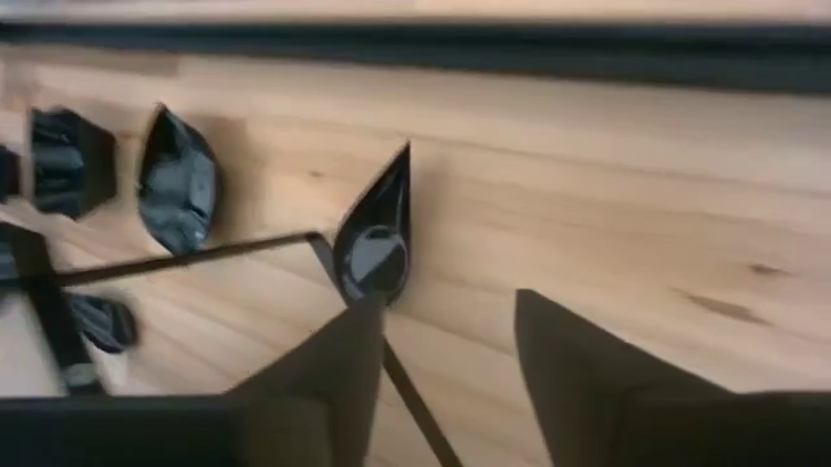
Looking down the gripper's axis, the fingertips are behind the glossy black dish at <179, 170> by 19 centimeters.
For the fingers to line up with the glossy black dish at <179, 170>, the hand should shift 17 centimeters to the left.
